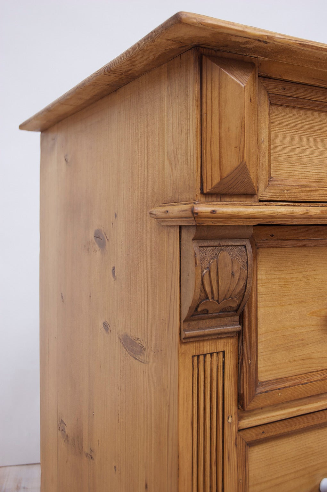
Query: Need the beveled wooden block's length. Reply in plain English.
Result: close to 0.145 m
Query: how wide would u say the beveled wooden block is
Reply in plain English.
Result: My estimate is 0.057 m.
